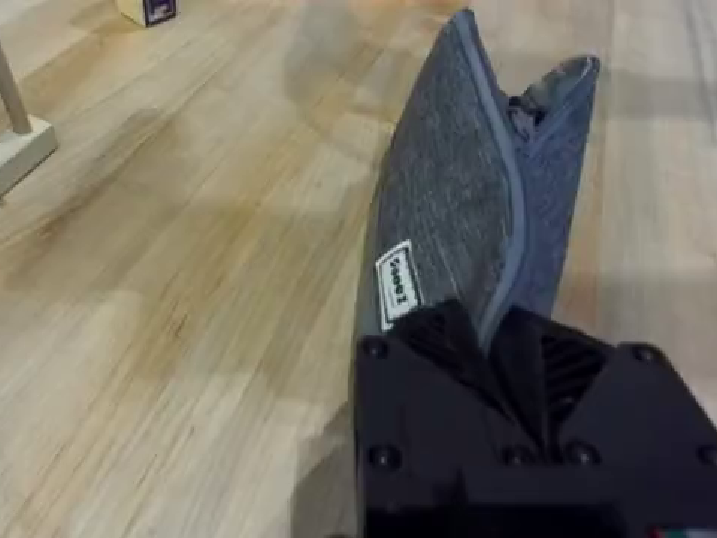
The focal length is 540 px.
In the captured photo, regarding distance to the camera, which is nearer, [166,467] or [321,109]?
[166,467]

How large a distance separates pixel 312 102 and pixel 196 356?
205 millimetres

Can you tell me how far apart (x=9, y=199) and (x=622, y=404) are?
286 millimetres

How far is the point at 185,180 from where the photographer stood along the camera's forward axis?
302mm

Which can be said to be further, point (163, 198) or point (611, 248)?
point (611, 248)

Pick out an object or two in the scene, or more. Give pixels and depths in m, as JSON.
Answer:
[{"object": "fabric", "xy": [460, 224], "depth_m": 0.208}]

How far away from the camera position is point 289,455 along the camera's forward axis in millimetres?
219

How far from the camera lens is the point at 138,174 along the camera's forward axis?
29.9 cm

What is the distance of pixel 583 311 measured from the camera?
299 millimetres

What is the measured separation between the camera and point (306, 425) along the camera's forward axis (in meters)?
0.228

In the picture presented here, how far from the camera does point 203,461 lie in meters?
0.211

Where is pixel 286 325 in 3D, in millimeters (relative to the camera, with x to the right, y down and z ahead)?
(-34, 27, 257)

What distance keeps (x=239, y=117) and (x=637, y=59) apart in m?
0.379

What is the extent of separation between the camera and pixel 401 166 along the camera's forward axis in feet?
0.809

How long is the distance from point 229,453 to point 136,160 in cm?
17.8

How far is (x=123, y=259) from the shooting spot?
262 millimetres

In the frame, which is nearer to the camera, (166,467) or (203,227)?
(166,467)

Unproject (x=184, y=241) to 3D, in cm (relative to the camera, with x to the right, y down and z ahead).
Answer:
(-8.9, -1.4, 27.6)
